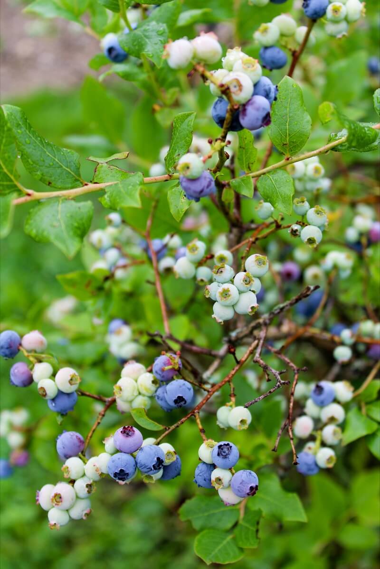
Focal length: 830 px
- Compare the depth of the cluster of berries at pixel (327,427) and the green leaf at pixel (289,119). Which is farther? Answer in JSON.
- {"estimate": "cluster of berries"}
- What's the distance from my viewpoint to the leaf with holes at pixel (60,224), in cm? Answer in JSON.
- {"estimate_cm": 33.7}
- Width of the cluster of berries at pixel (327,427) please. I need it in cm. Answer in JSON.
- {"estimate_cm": 2.2}
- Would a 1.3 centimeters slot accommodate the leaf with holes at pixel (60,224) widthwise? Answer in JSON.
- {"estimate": false}
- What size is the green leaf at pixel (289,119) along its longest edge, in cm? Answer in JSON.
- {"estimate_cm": 3.3}
